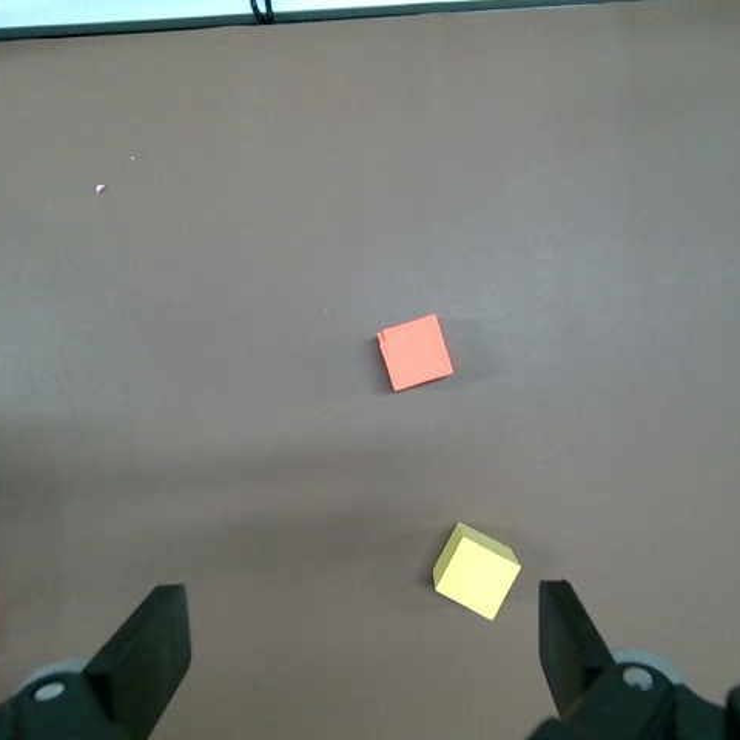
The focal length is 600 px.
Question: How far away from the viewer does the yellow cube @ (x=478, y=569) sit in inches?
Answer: 22.5

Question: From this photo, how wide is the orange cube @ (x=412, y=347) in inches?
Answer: 2.3

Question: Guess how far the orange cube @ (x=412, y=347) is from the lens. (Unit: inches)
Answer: 22.2

